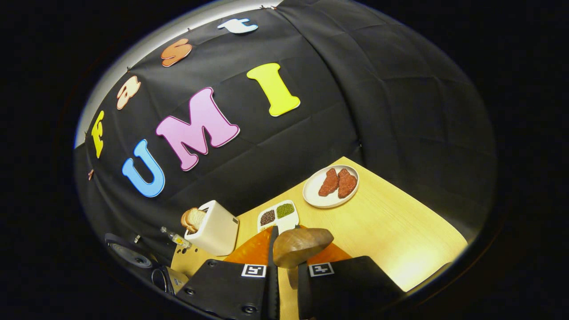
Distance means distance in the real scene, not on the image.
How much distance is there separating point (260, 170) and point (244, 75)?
521mm

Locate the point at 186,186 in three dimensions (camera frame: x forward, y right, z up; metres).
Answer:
(0.576, -0.491, -0.126)

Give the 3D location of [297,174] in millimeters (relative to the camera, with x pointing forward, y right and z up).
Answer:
(728, 59, -62)

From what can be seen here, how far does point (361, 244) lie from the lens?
0.822 feet

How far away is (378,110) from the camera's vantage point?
23.33 inches

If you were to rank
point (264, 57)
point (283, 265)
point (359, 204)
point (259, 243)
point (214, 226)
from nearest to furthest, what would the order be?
1. point (283, 265)
2. point (259, 243)
3. point (359, 204)
4. point (214, 226)
5. point (264, 57)

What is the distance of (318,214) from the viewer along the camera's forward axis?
413 mm

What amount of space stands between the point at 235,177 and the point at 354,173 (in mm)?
511

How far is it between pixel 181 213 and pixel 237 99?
0.743 metres

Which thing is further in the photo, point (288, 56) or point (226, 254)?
point (288, 56)

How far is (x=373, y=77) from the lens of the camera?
0.485m

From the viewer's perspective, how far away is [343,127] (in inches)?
28.98

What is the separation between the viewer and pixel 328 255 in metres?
0.081

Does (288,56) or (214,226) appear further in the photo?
(288,56)

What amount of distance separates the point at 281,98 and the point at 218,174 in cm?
49.8

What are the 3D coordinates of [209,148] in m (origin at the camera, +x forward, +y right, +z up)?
(0.568, -0.342, 0.079)

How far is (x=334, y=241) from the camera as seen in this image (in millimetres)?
297

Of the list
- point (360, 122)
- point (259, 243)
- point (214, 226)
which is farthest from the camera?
point (360, 122)

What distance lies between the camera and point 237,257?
77 mm

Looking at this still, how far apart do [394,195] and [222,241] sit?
575 mm

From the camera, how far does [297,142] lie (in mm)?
680

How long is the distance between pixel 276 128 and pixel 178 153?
0.484m

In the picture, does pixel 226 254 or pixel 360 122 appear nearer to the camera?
pixel 226 254
